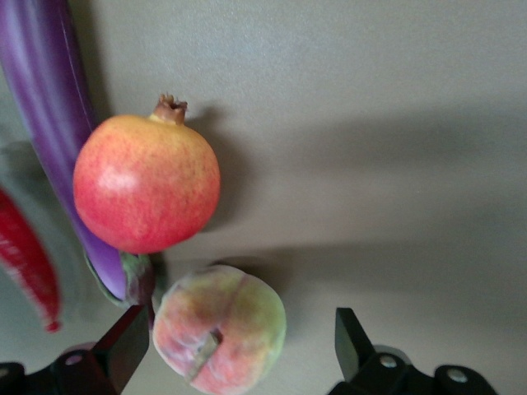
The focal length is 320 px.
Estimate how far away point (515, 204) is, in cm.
17.9
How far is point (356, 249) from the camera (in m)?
0.208
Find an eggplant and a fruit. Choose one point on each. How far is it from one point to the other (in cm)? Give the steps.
Eggplant: at (39, 45), depth ≈ 17.8 cm
Fruit: at (220, 304), depth ≈ 18.4 cm
Difference across the image ≈ 17.9 cm
Depth difference = 18.4 − 17.8 = 0.6 cm
Distance = √(difference across the image² + depth difference²) = √(17.9² + 0.6²) = 17.9 cm
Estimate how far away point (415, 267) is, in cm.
20.3
